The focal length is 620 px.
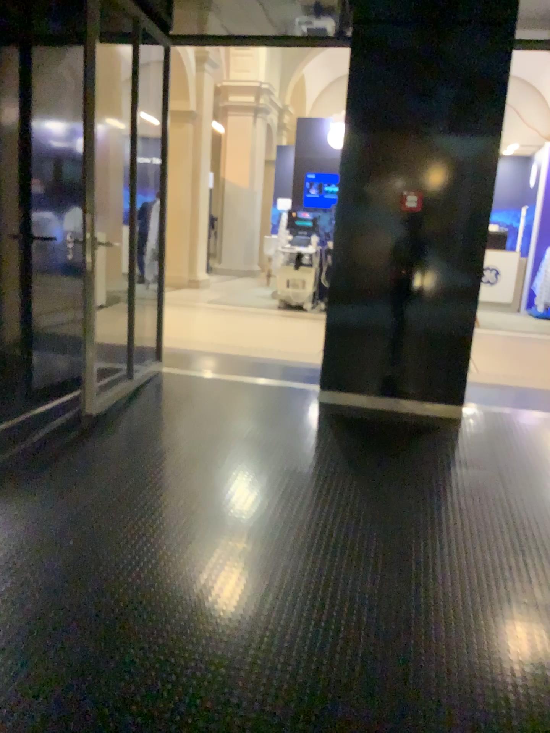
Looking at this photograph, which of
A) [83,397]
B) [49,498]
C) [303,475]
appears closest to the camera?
[49,498]

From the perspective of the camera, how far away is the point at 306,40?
4410 millimetres

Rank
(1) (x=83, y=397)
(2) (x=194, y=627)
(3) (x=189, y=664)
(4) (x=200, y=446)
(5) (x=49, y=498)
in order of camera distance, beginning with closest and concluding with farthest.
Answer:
(3) (x=189, y=664) < (2) (x=194, y=627) < (5) (x=49, y=498) < (4) (x=200, y=446) < (1) (x=83, y=397)

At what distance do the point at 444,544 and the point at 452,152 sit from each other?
259cm

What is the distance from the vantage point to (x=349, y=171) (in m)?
4.23

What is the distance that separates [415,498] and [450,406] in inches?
56.0

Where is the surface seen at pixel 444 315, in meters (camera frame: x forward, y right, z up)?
(4.23, 1.17, 0.30)

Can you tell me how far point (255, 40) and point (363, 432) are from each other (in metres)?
2.94

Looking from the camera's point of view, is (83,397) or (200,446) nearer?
(200,446)

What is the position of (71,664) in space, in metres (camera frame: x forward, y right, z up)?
(1.92, -0.63, -0.95)

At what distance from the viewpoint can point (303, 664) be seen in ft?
6.51

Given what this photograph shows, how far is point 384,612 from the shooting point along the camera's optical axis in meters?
2.24

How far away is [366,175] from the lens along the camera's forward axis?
4.18 m

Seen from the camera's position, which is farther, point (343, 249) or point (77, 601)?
point (343, 249)

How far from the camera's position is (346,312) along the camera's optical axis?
432cm

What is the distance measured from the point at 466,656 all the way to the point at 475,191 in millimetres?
2980

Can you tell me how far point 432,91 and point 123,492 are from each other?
3101mm

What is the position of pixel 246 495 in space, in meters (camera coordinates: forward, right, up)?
(3.03, -0.14, -0.67)

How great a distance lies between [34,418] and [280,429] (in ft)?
4.87

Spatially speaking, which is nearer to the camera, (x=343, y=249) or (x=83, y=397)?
(x=83, y=397)

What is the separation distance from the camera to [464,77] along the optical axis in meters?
3.84

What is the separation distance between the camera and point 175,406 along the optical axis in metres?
4.20

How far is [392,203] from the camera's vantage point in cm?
417
